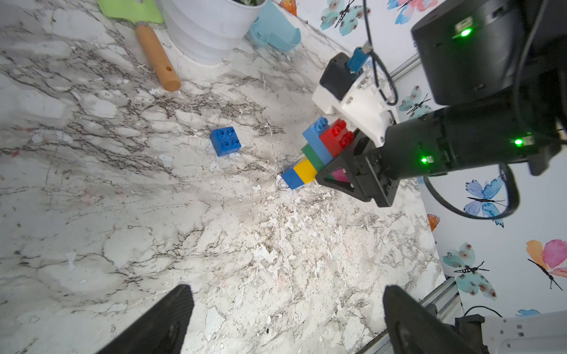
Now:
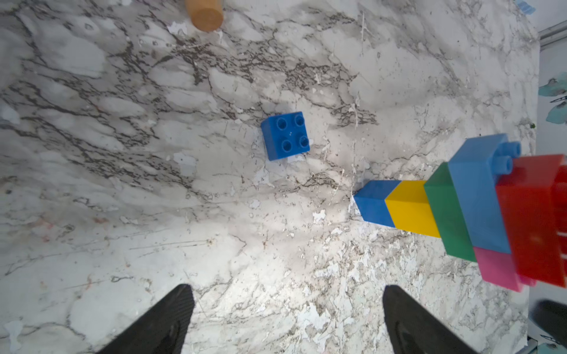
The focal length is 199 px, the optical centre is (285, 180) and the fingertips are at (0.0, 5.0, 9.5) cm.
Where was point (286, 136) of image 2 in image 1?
[225, 139]
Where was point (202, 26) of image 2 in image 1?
[169, 89]
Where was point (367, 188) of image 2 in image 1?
[287, 169]
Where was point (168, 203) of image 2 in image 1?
[158, 182]
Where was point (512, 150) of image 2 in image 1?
[319, 120]
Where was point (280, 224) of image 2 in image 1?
[231, 193]
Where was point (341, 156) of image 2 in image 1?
[265, 152]
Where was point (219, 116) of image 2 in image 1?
[184, 133]
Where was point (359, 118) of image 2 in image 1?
[272, 130]
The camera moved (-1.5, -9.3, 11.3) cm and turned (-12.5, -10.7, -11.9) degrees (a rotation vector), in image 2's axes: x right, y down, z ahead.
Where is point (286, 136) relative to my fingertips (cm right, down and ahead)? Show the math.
Match in image 1: (225, 139)
Lens distortion: small
Without the rotation = (225, 139) rotated by (12.5, 10.7, 11.9) degrees = (275, 85)
Shift in y = 85 − 136 = -51 px
Pixels from centre = 85 − 180 = -95 px
Depth = (focal length × move down − pixels from centre × move ahead) / shift = (199 × (-9.3) − (-95) × 11.3) / (-51) = (-1850.7 − (-1073.5)) / (-51) = -777.2 / (-51) = 15.2 cm
Right of the camera ≈ 0.1 cm
Down from the camera ≈ -3.2 cm
Offset = (right, down, depth) − fingertips = (0.1, -3.2, 15.2) − (0.0, 5.0, 9.5) = (0.1, -8.2, 5.7) cm
Would closing now pinch that exact spot? no
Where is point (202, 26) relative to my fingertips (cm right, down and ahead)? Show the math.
Match in image 1: (169, 89)
Lens distortion: small
Without the rotation = (169, 89) rotated by (12.5, 10.7, 11.9) degrees = (228, 20)
Shift in x = 228 − 202 = 26 px
Pixels from centre = 228 − 285 = -57 px
Depth = (focal length × move right − pixels from centre × move ahead) / shift = (199 × (-1.5) − (-57) × 11.3) / 26 = (-298.5 − (-644.1)) / 26 = 345.6 / 26 = 13.3 cm
Right of the camera ≈ -5.6 cm
Down from the camera ≈ -9.7 cm
Offset = (right, down, depth) − fingertips = (-5.6, -9.7, 13.3) − (0.0, 5.0, 9.5) = (-5.6, -14.7, 3.8) cm
Would closing now pinch that exact spot? no
